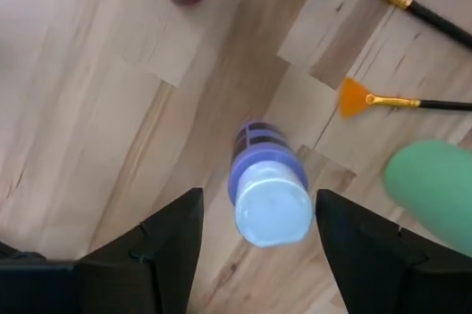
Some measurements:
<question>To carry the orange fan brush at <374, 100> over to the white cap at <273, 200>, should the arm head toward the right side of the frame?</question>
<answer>no</answer>
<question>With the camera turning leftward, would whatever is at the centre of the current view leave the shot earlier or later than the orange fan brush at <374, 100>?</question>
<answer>later</answer>
